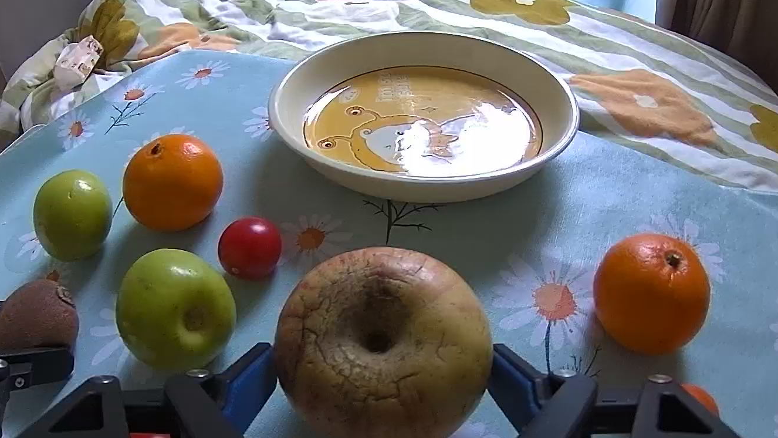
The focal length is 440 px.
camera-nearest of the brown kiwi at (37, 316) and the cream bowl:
The brown kiwi.
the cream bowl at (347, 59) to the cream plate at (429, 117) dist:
4 inches.
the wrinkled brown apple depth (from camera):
5 inches.
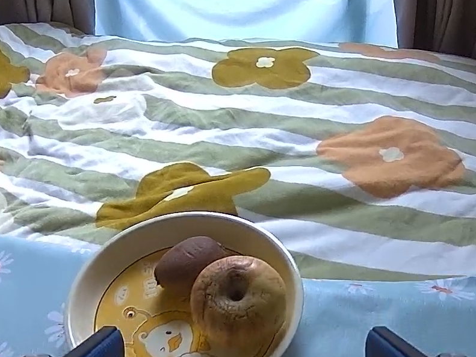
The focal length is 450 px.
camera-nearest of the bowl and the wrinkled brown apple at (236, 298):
The wrinkled brown apple.
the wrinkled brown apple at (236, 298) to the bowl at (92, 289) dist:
6 inches.
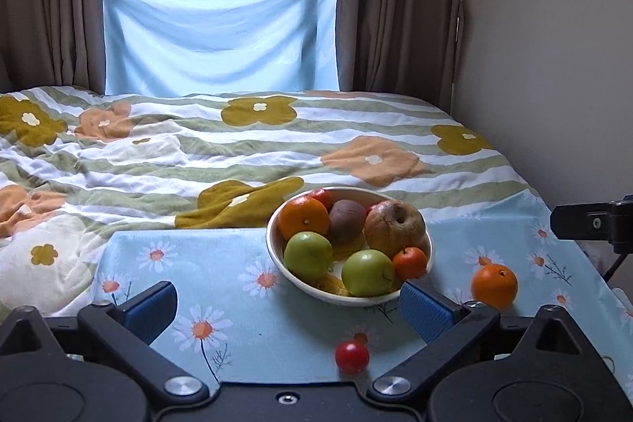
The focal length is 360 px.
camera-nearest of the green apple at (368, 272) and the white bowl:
The green apple.
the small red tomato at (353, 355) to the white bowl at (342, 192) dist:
10 inches.
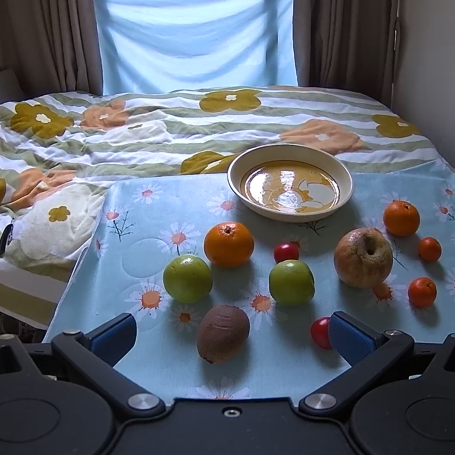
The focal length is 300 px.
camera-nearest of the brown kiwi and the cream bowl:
The brown kiwi.
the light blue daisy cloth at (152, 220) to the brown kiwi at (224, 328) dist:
9 inches.
